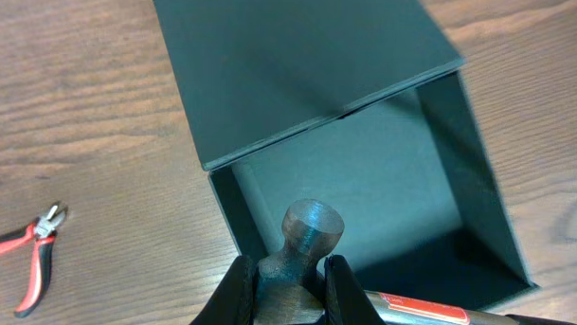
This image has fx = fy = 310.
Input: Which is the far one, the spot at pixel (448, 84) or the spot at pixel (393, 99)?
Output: The spot at pixel (393, 99)
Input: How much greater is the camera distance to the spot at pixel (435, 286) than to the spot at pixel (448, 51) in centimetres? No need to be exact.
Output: 5 cm
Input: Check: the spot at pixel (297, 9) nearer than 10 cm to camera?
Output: No
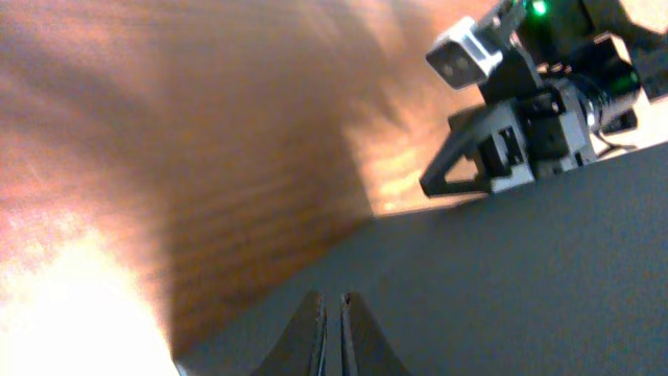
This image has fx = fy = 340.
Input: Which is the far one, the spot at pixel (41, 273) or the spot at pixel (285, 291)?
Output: The spot at pixel (285, 291)
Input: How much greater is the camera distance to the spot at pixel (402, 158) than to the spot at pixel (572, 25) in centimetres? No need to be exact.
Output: 13 cm
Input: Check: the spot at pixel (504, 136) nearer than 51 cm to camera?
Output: Yes
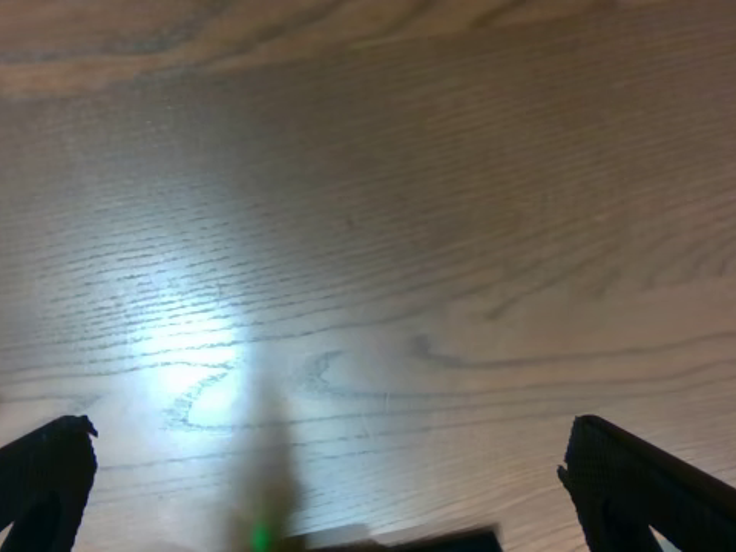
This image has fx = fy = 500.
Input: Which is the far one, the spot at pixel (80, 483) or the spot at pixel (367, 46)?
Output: The spot at pixel (367, 46)
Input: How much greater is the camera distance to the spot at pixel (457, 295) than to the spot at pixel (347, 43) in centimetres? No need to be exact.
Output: 7 cm
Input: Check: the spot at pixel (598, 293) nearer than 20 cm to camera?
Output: No
